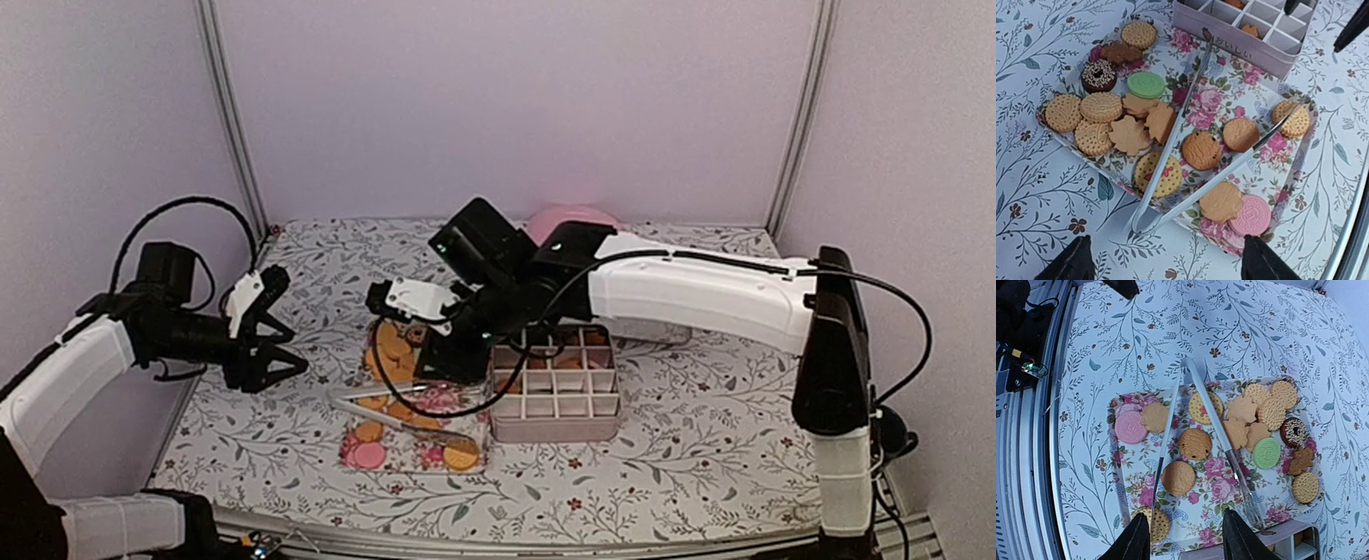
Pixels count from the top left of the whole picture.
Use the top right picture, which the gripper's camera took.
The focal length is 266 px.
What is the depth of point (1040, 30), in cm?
37.4
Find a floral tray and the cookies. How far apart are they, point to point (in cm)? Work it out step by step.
Floral tray: pixel (1262, 155), depth ≈ 28.1 cm
Cookies: pixel (1130, 120), depth ≈ 27.8 cm
Difference across the image ≈ 15.0 cm
Depth difference = 28.1 - 27.8 = 0.3 cm
Straight-line distance = sqrt(difference across the image^2 + depth difference^2) = sqrt(15.0^2 + 0.3^2) = 15.0 cm
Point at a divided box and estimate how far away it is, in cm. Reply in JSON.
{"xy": [1274, 38], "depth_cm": 31.6}
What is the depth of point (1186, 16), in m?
0.329
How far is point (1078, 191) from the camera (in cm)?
26.0
